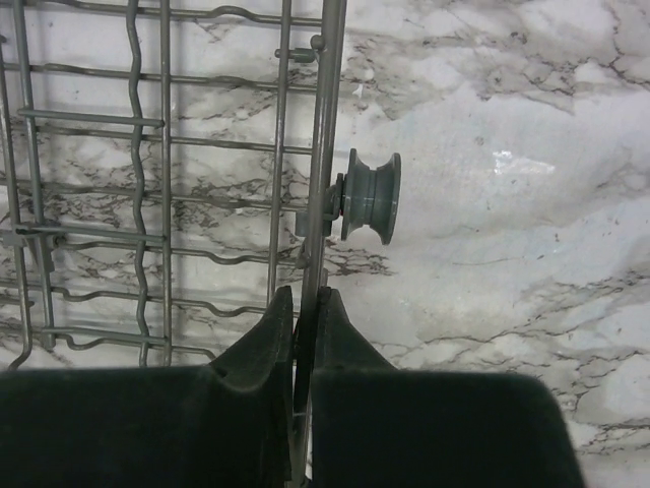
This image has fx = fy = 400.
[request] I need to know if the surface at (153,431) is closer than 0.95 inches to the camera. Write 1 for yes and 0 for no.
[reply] 0
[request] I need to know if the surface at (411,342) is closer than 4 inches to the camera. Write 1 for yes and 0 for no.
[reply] 0
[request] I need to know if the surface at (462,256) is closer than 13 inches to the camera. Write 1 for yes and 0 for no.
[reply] 1
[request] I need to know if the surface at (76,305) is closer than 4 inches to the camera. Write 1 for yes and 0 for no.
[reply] 0
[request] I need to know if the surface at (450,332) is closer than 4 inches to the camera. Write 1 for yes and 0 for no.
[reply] 0
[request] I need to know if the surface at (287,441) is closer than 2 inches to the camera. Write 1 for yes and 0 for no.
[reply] 0
